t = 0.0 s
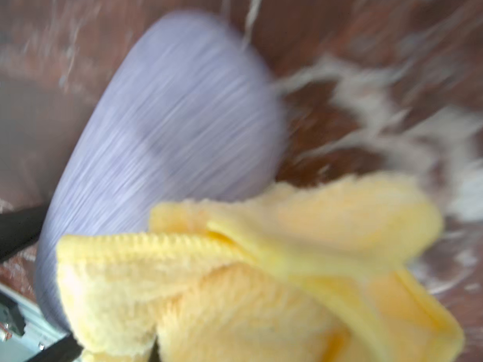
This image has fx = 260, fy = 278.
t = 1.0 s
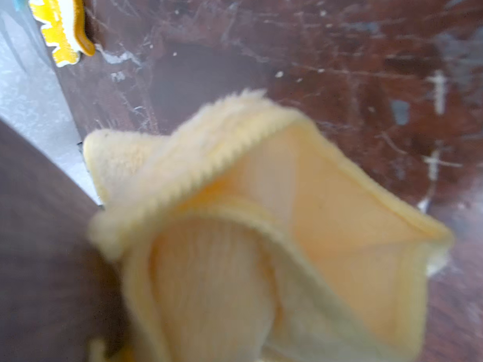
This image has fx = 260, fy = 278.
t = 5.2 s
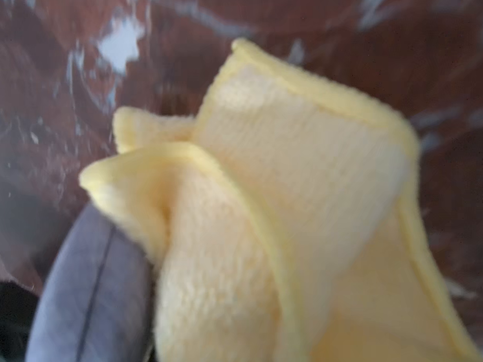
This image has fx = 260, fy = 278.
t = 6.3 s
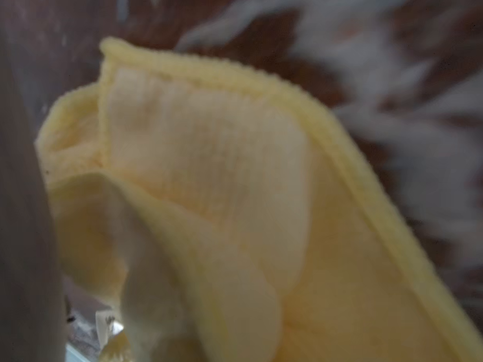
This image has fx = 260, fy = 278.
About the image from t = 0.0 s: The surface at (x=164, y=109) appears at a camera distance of 2.9 in.
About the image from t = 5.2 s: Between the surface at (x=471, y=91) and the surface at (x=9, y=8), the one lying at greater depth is the surface at (x=9, y=8).
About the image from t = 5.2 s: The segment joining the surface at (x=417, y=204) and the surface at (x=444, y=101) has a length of 0.9 in.
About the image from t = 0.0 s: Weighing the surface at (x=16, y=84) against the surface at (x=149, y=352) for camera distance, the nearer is the surface at (x=149, y=352).
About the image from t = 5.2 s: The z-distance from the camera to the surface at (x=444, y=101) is 2.6 in.
